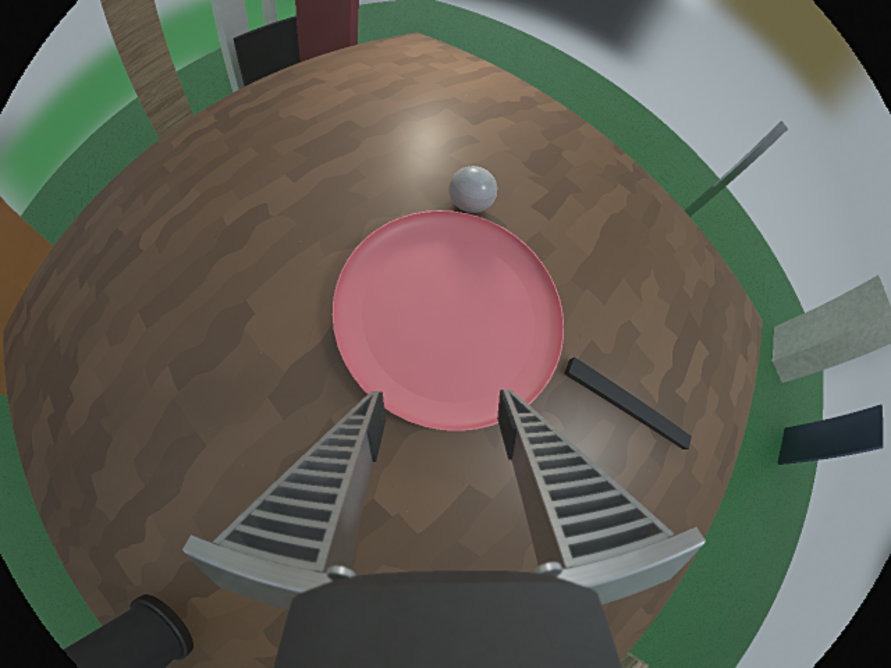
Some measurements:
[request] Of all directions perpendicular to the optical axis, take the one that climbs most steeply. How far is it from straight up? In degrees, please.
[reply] 69°.
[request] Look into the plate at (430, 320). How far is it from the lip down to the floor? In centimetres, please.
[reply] 2 cm.
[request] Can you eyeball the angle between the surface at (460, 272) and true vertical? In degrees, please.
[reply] 90°.
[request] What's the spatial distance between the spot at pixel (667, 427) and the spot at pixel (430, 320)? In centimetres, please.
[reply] 32 cm.
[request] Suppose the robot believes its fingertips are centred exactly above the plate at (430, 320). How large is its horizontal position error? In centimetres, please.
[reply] 11 cm.
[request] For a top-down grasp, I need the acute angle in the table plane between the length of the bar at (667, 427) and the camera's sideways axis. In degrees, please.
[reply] 29°.
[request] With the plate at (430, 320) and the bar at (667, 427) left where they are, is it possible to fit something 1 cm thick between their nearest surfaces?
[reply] Yes.
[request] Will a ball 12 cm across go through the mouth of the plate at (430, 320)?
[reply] Yes.
